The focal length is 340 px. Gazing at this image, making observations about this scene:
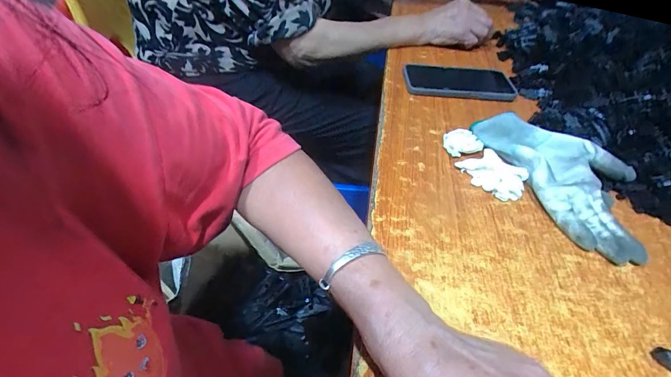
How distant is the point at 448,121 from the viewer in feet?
1.543

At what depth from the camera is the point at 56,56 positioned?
16.3cm

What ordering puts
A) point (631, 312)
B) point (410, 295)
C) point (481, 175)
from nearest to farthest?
point (410, 295), point (631, 312), point (481, 175)

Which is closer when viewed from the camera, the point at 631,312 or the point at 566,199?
the point at 631,312

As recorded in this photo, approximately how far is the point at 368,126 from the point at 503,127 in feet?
0.978

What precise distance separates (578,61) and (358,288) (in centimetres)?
55.1

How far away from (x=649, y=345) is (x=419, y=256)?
7.48 inches

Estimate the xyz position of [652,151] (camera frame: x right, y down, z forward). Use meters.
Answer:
(0.387, -0.046, 0.415)

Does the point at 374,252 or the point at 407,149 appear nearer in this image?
the point at 374,252

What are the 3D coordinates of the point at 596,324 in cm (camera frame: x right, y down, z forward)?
(21.7, 11.3, 28.2)

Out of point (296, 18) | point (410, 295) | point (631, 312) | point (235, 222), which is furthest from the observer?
point (235, 222)

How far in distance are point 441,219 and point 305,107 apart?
1.212 ft

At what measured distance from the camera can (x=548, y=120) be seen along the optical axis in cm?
47.3

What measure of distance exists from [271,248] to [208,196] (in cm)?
52.6

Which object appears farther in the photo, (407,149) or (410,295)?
(407,149)

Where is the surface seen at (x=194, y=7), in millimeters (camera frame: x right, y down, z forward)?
(-241, -309, 580)

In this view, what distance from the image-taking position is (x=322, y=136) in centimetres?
68.1

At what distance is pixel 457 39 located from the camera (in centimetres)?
65.1

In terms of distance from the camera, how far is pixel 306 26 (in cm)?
54.5

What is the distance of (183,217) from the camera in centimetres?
25.9

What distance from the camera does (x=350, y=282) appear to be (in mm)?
225

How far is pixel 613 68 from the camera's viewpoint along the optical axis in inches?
19.07

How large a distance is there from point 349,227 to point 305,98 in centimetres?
44.6
